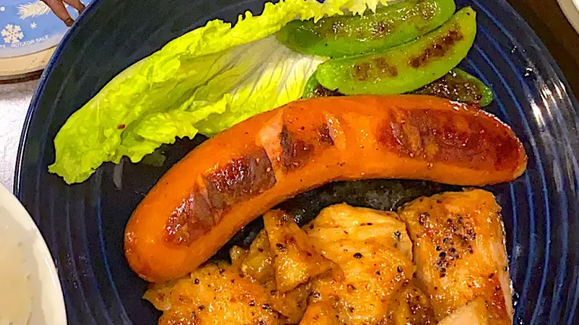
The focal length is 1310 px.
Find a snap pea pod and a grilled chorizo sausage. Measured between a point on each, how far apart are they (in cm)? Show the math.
Snap pea pod: at (369, 28), depth: about 49.3 cm
Grilled chorizo sausage: at (309, 165), depth: about 46.0 cm
Difference in the image plane: about 5.3 cm
Depth difference = 49.3 - 46.0 = 3.3 cm
Straight-line distance = sqrt(difference in the image plane^2 + depth difference^2) = sqrt(5.3^2 + 3.3^2) = 6.2 cm
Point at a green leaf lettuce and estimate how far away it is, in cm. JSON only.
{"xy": [200, 84], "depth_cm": 48.9}
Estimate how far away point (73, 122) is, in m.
0.447
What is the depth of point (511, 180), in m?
0.487
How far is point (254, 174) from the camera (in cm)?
45.3
